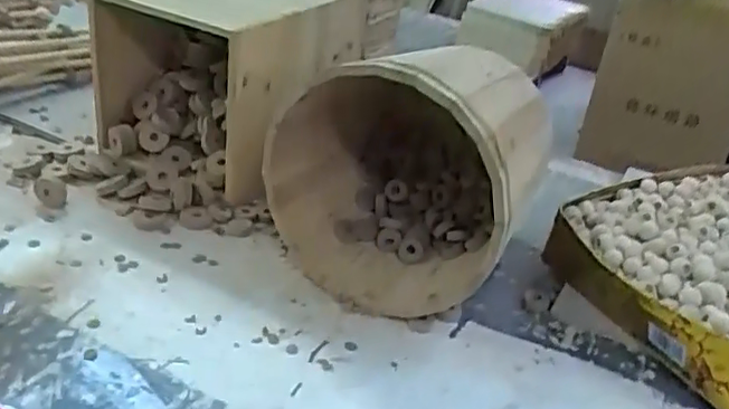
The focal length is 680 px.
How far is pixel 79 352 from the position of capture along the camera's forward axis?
553 mm

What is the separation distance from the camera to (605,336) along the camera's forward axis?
0.630 meters

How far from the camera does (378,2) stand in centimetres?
164.6

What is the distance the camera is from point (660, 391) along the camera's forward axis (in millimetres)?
579

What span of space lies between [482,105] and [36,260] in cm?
44.1

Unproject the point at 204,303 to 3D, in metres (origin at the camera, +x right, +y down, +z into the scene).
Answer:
(-0.146, 0.090, 0.617)

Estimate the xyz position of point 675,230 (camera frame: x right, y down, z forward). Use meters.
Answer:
(0.304, 0.026, 0.665)

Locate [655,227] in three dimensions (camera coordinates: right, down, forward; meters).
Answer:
(0.284, 0.022, 0.664)

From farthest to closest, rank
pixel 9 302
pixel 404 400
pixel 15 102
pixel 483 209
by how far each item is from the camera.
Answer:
pixel 15 102 > pixel 483 209 > pixel 9 302 > pixel 404 400

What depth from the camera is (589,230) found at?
671mm

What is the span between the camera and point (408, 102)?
63.0 centimetres

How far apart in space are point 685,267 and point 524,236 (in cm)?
19.6

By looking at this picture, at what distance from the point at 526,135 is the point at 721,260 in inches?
8.58

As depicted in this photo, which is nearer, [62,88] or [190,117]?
[190,117]

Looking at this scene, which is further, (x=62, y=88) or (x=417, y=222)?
(x=62, y=88)

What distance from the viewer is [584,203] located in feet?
2.328

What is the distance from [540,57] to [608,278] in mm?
2008

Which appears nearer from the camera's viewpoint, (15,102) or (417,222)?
(417,222)

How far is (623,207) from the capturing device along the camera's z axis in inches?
27.92

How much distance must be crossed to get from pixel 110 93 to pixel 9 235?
30.6 centimetres

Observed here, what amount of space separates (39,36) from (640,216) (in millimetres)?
833

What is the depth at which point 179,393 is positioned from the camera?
20.59 inches

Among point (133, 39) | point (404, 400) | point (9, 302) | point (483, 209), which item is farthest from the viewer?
point (133, 39)
